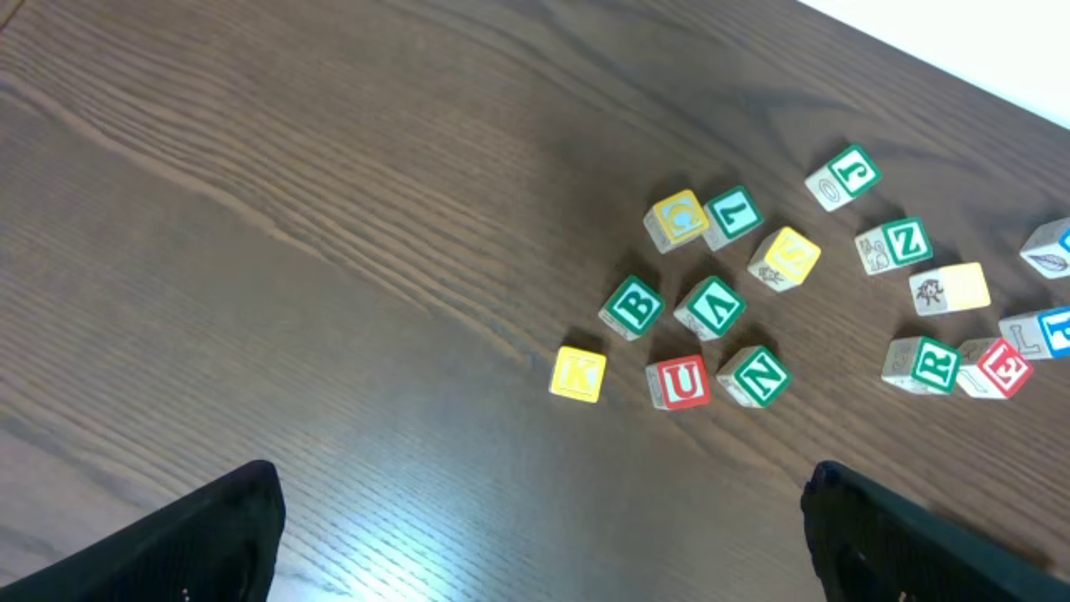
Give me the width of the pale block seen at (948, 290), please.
approx. 2.8 cm

